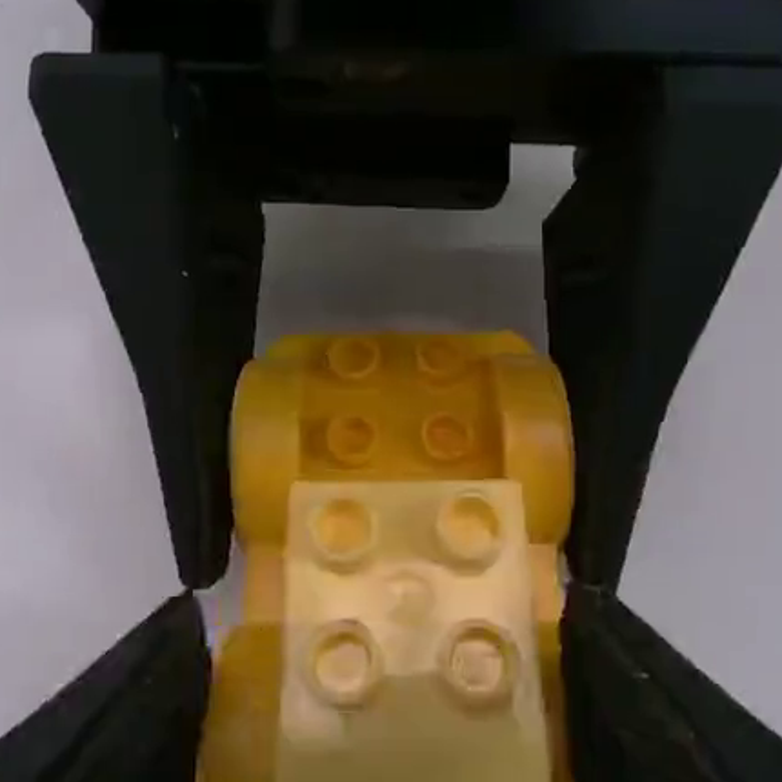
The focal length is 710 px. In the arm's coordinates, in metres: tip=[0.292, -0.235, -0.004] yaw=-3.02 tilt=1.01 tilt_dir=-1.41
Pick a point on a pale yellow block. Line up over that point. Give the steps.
Pale yellow block: pixel (408, 553)
Where the gripper would land: (386, 628)
Offset right in the image ≈ 0.003 m
Offset up in the image ≈ 0.009 m
Image right, in the arm's axes = (cos(yaw), sin(yaw)) = (cos(-3.02), sin(-3.02)) = (-0.993, -0.121)
Image up, in the arm's axes = (-sin(yaw), cos(yaw)) = (0.121, -0.993)
Move = offset right × image right + offset up × image up = 0.003 × (-0.993, -0.121) + 0.009 × (0.121, -0.993) = (-0.002, -0.009) m
Target = tip + move = (0.292, -0.235) + (-0.002, -0.009) = (0.290, -0.244) m
Length of the move = √((-0.002)² + (-0.009)²) = 0.009 m
Lined up to begin with (within 0.02 m)? 0.009 < 0.02, so yes
